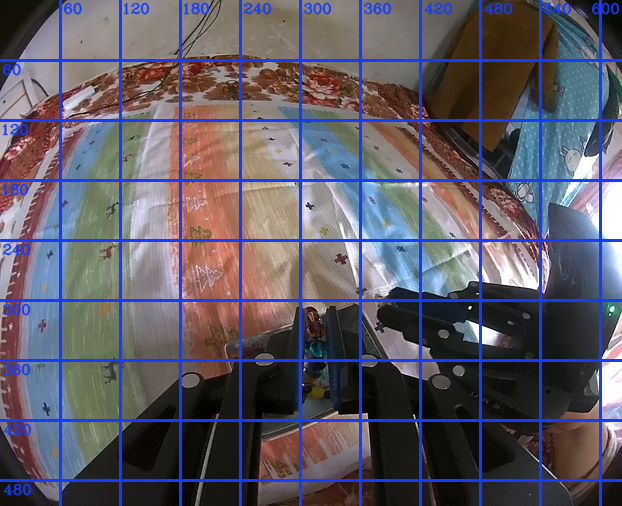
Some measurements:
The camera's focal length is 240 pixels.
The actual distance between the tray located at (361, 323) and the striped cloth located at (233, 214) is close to 25 cm.
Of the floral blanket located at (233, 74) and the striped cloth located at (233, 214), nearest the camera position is the striped cloth.
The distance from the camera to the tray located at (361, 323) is 24 cm.
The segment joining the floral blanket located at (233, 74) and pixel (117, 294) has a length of 85 cm.
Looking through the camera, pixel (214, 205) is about 35 cm away.
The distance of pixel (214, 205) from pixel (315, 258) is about 18 cm.
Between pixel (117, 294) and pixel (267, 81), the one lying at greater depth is pixel (267, 81).
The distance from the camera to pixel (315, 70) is 80 cm.
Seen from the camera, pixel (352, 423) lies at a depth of 22 cm.
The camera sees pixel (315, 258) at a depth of 34 cm.
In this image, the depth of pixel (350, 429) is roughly 21 cm.
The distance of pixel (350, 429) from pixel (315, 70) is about 116 cm.
